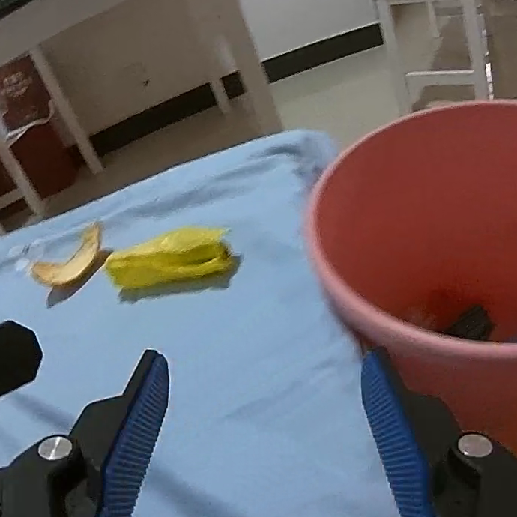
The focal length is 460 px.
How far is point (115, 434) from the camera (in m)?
0.082
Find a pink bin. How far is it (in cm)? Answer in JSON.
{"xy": [489, 222], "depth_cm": 34.9}
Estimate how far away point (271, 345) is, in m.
0.242
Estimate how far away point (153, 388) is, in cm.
10.6
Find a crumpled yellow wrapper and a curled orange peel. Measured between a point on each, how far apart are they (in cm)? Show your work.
Crumpled yellow wrapper: pixel (171, 260), depth ≈ 30.8 cm
Curled orange peel: pixel (73, 266), depth ≈ 36.8 cm
Difference across the image ≈ 10.0 cm
Depth difference = 36.8 - 30.8 = 6.0 cm
Distance = √(difference across the image² + depth difference²) = √(10.0² + 6.0²) = 11.7 cm
